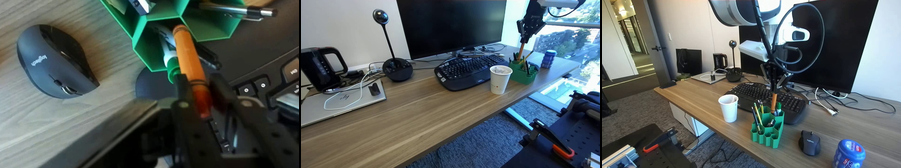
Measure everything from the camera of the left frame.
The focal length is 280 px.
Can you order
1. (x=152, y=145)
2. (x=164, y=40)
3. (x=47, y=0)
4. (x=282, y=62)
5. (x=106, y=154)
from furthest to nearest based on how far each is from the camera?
1. (x=282, y=62)
2. (x=47, y=0)
3. (x=164, y=40)
4. (x=152, y=145)
5. (x=106, y=154)

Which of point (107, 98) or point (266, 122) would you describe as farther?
point (107, 98)

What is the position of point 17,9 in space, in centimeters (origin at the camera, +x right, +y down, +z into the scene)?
(-14.7, -8.4, 30.9)

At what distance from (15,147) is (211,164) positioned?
386mm

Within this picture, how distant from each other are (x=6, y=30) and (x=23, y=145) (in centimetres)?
17.0

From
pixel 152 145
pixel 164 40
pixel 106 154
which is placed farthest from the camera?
pixel 164 40

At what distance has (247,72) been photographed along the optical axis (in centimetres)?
33.3

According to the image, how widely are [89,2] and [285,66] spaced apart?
237 millimetres

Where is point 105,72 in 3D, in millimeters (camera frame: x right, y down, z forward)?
(-56, -15, 354)

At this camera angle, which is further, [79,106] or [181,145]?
[79,106]

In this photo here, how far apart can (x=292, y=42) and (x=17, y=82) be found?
335mm

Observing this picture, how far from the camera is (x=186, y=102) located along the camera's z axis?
0.426ft

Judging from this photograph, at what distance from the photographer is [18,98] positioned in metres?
0.366

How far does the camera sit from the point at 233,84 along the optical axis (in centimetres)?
33.8

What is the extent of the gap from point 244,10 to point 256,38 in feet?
0.338

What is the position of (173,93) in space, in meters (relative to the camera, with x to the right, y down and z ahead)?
(0.030, 0.011, 0.345)

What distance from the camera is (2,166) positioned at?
42.0cm

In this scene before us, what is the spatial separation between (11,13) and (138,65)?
0.157 metres

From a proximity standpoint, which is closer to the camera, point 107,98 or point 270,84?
point 270,84

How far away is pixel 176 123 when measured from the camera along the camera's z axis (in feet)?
0.369

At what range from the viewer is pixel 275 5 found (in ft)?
1.023

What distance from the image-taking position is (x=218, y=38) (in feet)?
0.831

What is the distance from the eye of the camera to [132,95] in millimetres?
375
